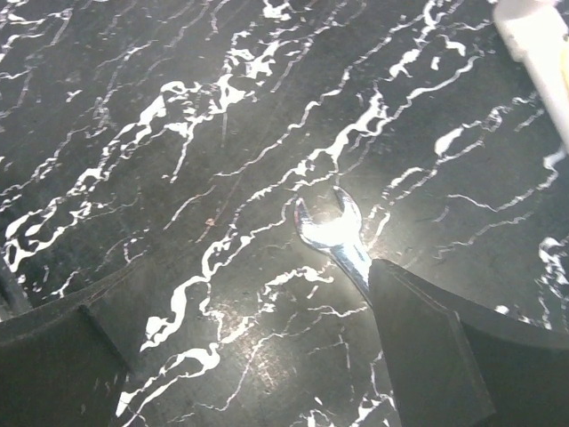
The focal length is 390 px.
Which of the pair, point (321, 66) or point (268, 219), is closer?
point (268, 219)

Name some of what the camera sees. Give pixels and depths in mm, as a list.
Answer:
- silver wrench [333, 233]: 280 mm

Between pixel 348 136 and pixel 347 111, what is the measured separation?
0.82 inches

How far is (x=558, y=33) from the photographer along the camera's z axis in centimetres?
26.4

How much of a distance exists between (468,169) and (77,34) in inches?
14.36

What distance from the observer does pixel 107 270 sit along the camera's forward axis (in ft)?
1.000

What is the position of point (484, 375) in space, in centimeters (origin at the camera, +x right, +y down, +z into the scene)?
(3.7, 3.0, 7.3)

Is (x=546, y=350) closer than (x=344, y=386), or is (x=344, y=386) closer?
(x=546, y=350)

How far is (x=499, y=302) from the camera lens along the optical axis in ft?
0.864

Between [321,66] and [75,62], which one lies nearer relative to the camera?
[321,66]

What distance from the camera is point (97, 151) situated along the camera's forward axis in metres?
0.328

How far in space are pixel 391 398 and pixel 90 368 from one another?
0.719ft

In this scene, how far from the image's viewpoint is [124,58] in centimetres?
34.4

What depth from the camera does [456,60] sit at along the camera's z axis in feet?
0.990

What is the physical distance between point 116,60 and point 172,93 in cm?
6.9

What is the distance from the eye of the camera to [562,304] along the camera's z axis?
0.847 feet

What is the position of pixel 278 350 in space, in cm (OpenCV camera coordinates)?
(-0.5, 9.8, 27.6)

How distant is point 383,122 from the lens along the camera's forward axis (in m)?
0.299
